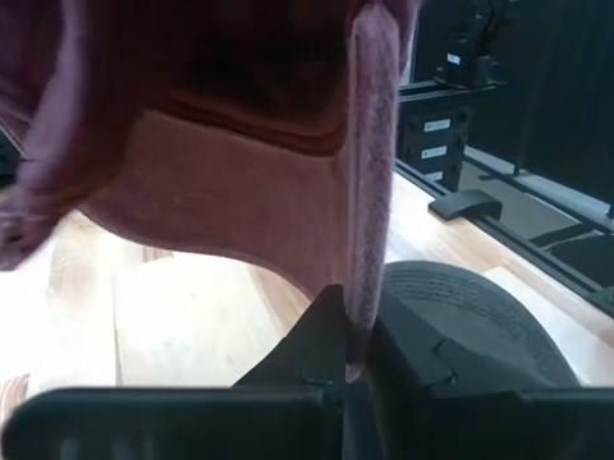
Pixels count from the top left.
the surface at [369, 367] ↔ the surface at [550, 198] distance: 90.2 inches.
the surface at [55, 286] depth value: 11.5 inches.
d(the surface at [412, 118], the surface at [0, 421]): 21.5 inches.
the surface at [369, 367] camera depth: 3.5 inches.
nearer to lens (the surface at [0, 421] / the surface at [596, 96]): The surface at [0, 421].
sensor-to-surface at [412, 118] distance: 23.0 inches.
